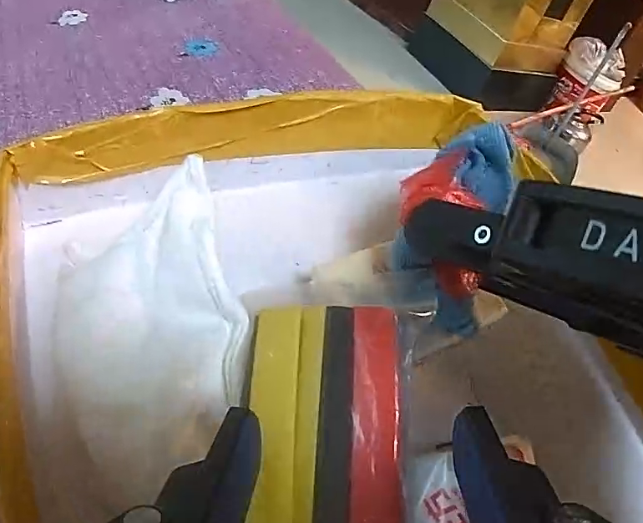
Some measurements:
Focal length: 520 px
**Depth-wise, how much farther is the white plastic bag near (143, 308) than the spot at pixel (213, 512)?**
7.0cm

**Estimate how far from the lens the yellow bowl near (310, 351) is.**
not in view

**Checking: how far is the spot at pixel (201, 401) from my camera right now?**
13.9cm

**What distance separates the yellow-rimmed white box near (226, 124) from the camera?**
20.8cm

